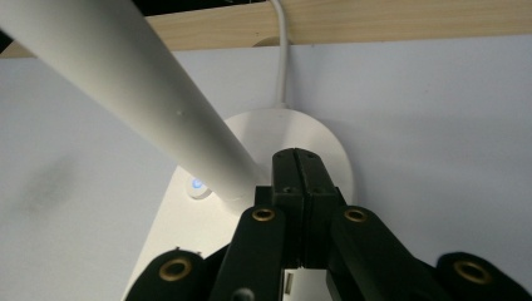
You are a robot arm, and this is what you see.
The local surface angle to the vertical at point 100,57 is 7 deg.
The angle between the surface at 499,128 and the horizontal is 0 deg.
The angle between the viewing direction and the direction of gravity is 35 deg.
